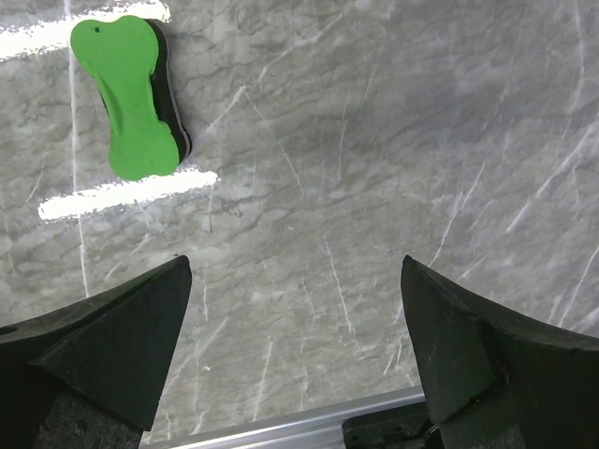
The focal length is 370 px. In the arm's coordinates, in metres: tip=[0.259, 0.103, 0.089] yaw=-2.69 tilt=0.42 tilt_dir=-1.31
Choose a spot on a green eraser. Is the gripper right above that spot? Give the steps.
Green eraser: pixel (124, 51)
Going straight down, the gripper lands at: (287, 193)
Offset right in the picture ≈ -0.073 m
Offset up in the picture ≈ 0.080 m
Picture right, in the arm's axes = (cos(yaw), sin(yaw)) = (cos(-2.69), sin(-2.69)) = (-0.900, -0.436)
Picture up, in the arm's axes = (-sin(yaw), cos(yaw)) = (0.436, -0.900)
Move = offset right × picture right + offset up × picture up = -0.073 × (-0.900, -0.436) + 0.080 × (0.436, -0.900) = (0.101, -0.040) m
Target = tip + move = (0.259, 0.103) + (0.101, -0.040) = (0.360, 0.063) m
Distance to move = √(0.101² + (-0.040)²) = 0.109 m
Lined up (within 0.02 m)? 0.109 ≥ 0.02, so no
